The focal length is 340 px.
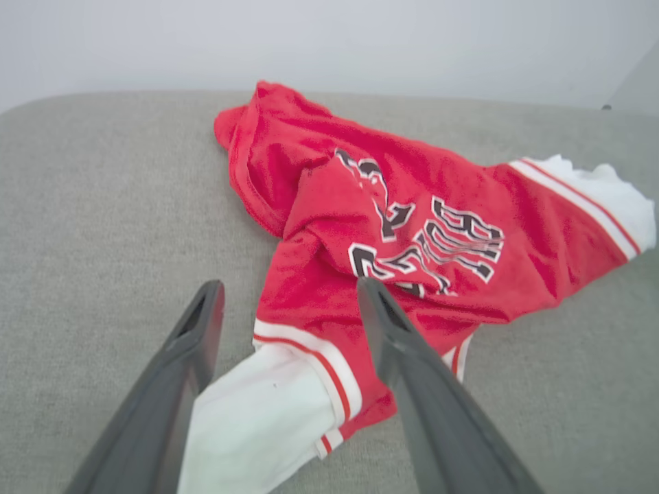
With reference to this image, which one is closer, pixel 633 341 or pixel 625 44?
pixel 633 341

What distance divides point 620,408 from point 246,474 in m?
0.26

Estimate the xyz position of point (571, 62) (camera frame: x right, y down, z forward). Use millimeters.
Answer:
(431, -330, 616)

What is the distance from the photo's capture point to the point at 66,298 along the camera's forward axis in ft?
0.74

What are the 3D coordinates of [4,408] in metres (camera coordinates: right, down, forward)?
(-0.201, 0.101, 0.184)

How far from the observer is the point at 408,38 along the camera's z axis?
0.52 metres

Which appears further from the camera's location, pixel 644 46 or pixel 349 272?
pixel 644 46

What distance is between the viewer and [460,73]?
590 mm

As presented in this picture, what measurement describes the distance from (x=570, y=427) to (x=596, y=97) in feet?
2.37

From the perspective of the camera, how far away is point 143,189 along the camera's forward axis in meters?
0.29

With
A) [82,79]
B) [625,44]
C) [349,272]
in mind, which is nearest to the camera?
[349,272]

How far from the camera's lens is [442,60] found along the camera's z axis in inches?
22.15

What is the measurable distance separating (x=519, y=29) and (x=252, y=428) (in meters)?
0.67

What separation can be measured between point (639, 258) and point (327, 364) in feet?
1.00

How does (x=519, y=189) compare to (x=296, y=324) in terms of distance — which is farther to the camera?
(x=519, y=189)

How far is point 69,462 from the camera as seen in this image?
0.18 meters

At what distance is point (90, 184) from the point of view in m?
0.28

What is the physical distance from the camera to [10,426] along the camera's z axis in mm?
180

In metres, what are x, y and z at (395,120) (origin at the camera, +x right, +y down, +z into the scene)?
(0.072, -0.141, 0.378)

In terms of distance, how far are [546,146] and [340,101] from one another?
23.0 centimetres

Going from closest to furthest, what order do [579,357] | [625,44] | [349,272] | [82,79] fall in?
1. [349,272]
2. [579,357]
3. [82,79]
4. [625,44]

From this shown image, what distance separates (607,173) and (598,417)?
8.07 inches

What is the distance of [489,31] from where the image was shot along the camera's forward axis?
21.13 inches
